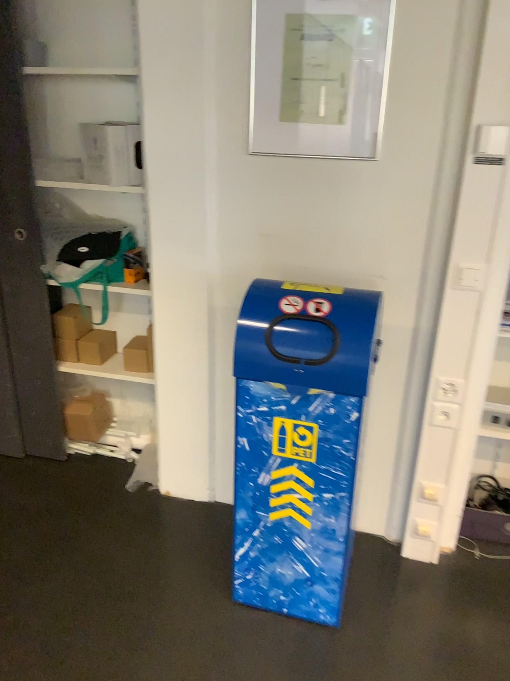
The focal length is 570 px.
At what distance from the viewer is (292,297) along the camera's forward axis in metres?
1.58

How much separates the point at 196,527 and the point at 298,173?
1398 mm

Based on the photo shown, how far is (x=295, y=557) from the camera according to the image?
5.88 feet

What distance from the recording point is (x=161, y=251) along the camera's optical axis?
2.02 meters

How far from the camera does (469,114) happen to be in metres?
1.58

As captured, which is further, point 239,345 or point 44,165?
point 44,165

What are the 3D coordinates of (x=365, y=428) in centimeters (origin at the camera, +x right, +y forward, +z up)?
(40, 210, -32)

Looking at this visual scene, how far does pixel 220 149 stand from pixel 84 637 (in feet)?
5.27

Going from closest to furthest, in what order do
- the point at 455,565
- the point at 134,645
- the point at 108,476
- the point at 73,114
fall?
the point at 134,645 → the point at 455,565 → the point at 73,114 → the point at 108,476

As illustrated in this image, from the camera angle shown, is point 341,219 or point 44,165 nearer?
point 341,219

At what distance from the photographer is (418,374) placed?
1.95 m

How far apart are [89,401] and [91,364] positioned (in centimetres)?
25

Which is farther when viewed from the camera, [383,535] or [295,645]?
[383,535]

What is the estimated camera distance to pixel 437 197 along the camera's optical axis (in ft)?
5.71

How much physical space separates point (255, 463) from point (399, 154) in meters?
1.03

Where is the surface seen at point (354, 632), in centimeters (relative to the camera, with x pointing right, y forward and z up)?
(32, 185, -94)

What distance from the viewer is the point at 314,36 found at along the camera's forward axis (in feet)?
5.44

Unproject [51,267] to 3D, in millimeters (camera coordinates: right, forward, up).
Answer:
(-832, 2331, 298)

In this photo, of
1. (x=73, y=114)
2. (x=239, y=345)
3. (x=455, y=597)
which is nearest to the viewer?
(x=239, y=345)

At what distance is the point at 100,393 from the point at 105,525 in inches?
27.2

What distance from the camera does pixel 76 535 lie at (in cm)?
220

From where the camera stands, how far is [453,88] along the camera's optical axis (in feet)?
5.30

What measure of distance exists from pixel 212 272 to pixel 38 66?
1.14 m
